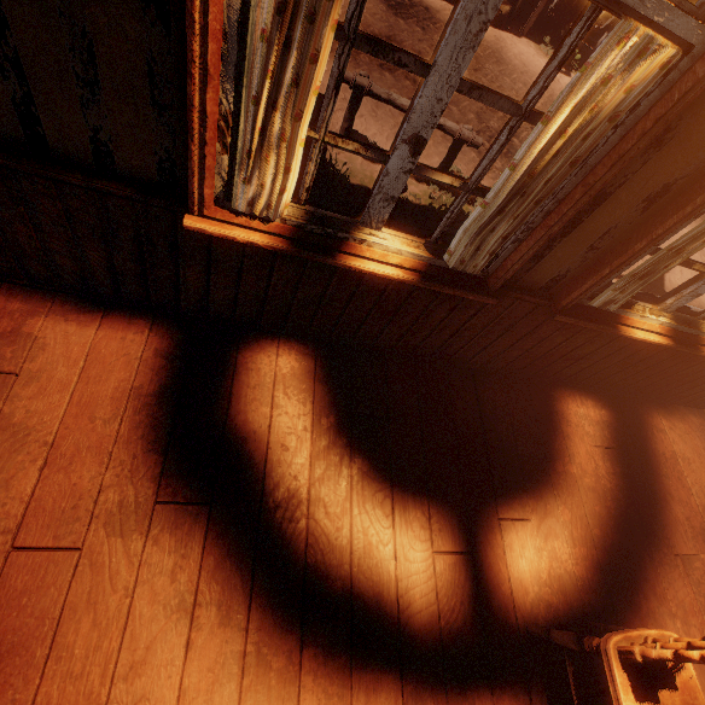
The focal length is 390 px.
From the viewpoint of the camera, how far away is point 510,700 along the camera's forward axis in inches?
75.6

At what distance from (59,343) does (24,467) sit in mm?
644

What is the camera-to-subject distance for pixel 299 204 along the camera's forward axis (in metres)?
1.75

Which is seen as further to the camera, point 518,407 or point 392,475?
point 518,407

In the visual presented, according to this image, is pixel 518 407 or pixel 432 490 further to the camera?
pixel 518 407

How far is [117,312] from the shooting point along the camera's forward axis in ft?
7.34

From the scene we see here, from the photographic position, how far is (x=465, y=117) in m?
7.43

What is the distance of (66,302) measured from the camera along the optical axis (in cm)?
217

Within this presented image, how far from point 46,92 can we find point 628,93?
196 cm

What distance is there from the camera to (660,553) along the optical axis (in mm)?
2690

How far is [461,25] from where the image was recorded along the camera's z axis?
118 cm

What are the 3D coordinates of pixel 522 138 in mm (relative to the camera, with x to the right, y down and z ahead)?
(3471, -4362, 7892)

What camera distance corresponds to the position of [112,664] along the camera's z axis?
1526 millimetres

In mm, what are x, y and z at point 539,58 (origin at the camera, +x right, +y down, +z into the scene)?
(5270, -8270, 10922)

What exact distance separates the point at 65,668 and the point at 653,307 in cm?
346

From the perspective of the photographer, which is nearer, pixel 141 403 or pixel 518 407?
pixel 141 403

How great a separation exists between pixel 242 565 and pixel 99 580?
58 centimetres

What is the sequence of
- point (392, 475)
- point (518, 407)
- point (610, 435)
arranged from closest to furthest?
point (392, 475) < point (518, 407) < point (610, 435)

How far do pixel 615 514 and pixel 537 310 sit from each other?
1653mm

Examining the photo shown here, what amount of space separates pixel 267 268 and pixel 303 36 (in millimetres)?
1033

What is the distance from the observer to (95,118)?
141 cm

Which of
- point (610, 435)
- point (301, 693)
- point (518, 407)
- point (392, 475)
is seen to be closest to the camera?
point (301, 693)

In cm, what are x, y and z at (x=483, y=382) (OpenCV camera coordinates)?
(100, 23, 292)
